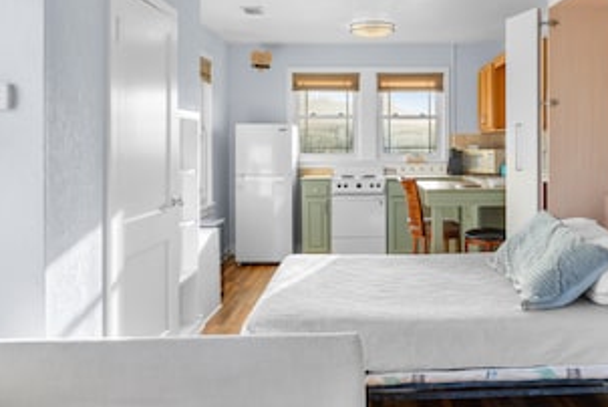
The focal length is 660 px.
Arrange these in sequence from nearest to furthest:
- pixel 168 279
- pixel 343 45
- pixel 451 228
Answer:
pixel 168 279
pixel 451 228
pixel 343 45

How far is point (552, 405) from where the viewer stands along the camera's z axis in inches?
124

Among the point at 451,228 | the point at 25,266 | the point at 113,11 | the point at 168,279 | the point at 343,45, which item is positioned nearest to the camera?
the point at 25,266

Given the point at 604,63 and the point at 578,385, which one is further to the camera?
the point at 604,63

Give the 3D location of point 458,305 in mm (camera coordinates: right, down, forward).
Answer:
(702, 456, 2937)

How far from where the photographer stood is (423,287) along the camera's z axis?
334 centimetres

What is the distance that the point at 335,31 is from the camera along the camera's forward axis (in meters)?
6.51

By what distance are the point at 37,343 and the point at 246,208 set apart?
16.6 ft

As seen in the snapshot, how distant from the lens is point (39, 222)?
2.51 metres

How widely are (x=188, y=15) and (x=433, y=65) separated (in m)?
3.78

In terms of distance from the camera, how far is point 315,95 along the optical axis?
7621mm

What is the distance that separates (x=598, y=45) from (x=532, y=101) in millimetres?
545

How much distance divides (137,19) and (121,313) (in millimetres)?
1447

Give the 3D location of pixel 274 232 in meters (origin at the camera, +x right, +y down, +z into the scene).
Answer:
(-0.29, 0.30, 7.11)

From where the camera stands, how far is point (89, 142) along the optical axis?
2.86m

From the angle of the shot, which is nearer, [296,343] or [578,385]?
[296,343]

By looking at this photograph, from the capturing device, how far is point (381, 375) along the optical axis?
107 inches

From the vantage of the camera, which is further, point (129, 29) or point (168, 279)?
point (168, 279)

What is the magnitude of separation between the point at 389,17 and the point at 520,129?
211cm

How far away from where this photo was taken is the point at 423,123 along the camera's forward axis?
7.48 m

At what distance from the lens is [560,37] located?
154 inches

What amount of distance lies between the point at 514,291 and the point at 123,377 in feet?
6.35

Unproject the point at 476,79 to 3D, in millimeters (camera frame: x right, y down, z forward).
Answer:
(1978, -1419, 7273)
